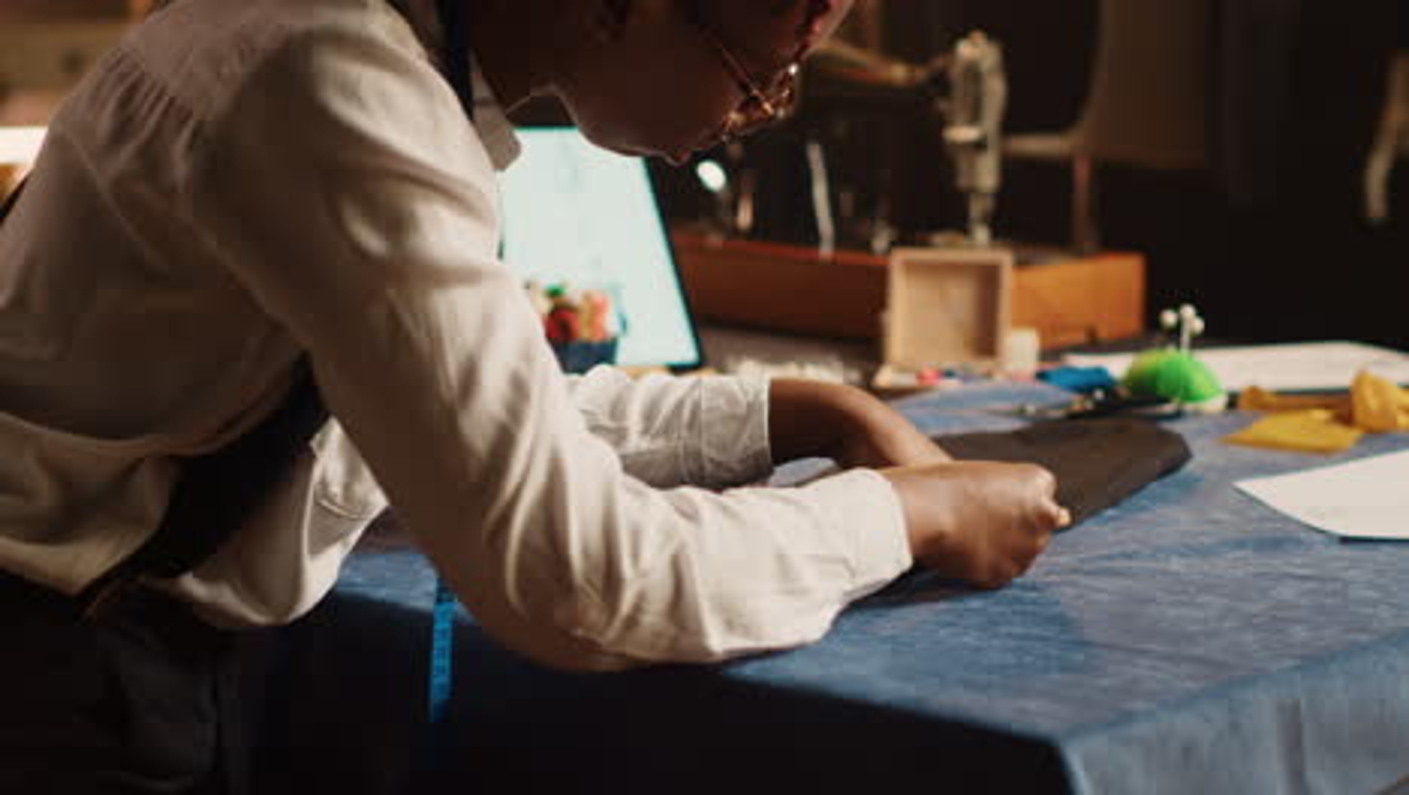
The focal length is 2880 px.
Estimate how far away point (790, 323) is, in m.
3.050
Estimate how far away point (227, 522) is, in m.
1.631
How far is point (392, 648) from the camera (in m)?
1.804
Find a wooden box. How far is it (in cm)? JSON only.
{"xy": [946, 308], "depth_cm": 265.9}
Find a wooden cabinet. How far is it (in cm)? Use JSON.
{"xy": [862, 293], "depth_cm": 294.0}
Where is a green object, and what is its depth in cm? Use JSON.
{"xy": [1175, 380], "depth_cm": 227.8}
